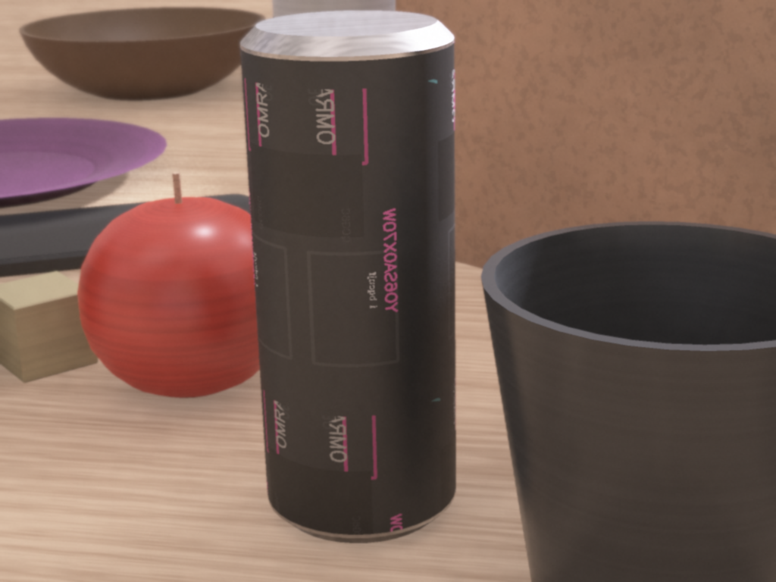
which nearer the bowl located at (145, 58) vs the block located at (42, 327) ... The block
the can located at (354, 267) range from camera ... 30.8 cm
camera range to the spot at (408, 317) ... 31.6 cm
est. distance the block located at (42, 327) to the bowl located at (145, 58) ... 45.5 cm
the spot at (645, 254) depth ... 32.6 cm
